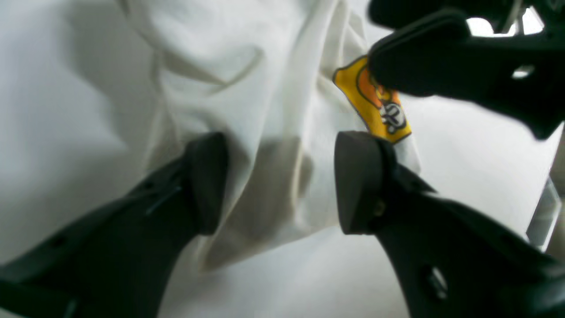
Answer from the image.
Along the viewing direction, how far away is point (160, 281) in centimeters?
About 7.4 cm.
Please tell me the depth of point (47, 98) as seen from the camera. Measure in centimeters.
It's 15.2 cm away.
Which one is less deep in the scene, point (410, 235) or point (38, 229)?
Going with point (410, 235).
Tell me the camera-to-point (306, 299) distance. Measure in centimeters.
About 16.4 cm.
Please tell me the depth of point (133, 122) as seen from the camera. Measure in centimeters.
Maybe 16.4 cm.
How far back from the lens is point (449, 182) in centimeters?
It's 23.7 cm away.
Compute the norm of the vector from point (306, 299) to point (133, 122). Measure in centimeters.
~17.0 cm
